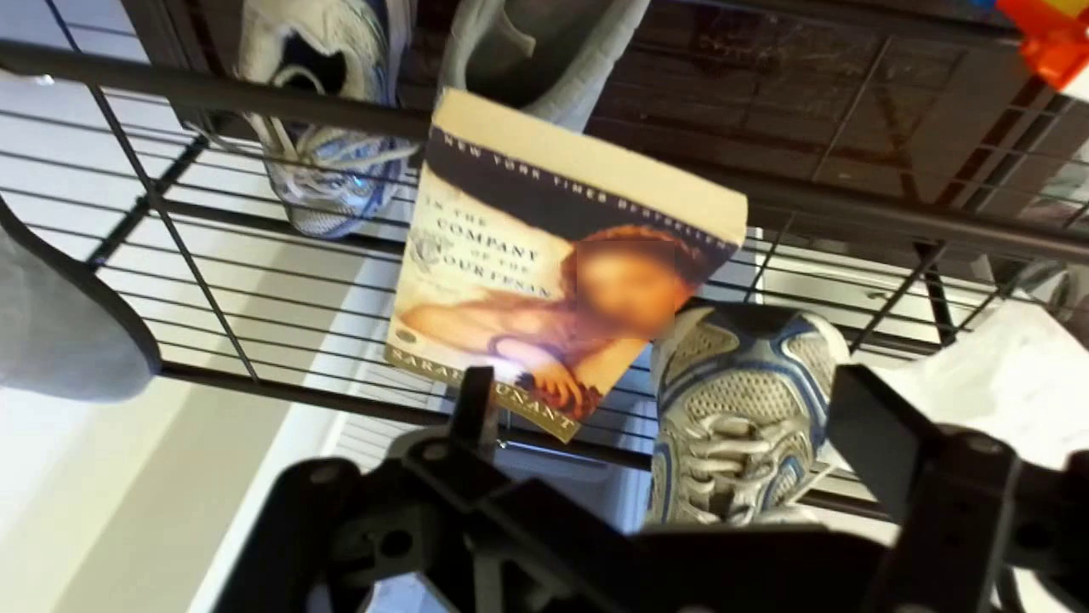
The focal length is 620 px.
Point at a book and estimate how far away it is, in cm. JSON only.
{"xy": [573, 237], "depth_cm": 26.4}
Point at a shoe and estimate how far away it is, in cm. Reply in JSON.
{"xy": [746, 358], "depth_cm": 33.2}
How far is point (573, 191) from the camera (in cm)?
24.4
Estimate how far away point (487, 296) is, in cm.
30.9
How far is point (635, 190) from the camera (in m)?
0.241
